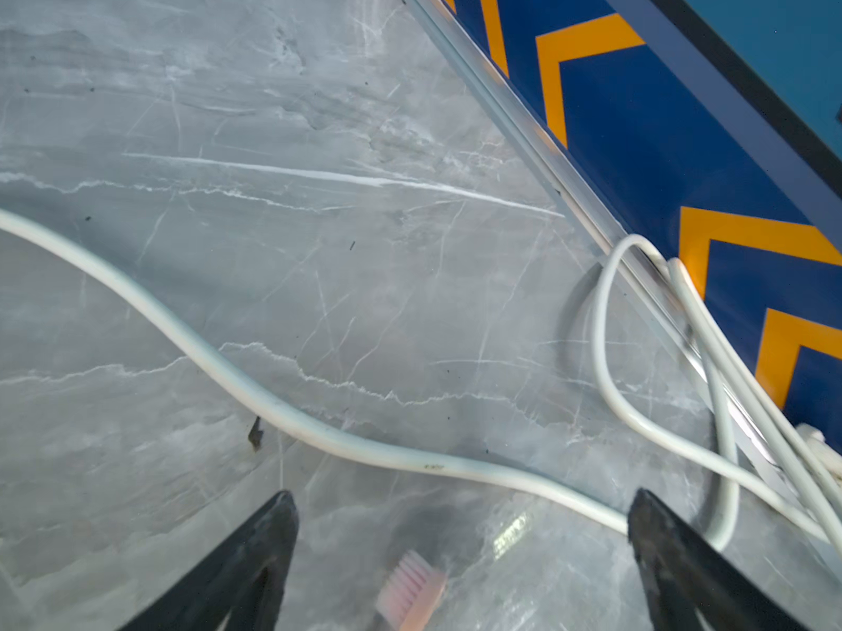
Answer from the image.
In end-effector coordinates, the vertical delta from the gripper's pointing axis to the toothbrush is 6.1cm down.
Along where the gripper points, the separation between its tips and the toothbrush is 1.5cm.
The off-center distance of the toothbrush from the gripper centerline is 1.9cm to the left.
